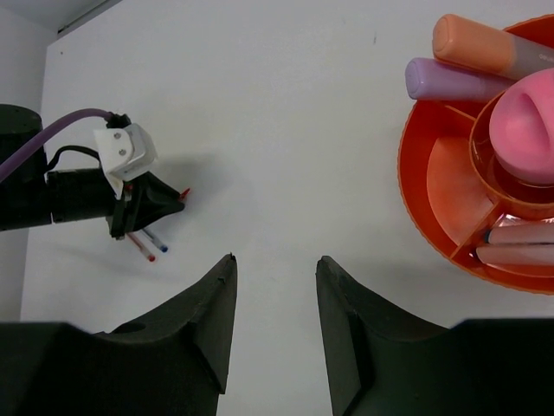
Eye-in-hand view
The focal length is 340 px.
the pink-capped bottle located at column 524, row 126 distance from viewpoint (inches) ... 5
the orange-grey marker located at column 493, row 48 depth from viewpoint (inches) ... 7
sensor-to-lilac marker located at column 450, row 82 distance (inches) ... 7
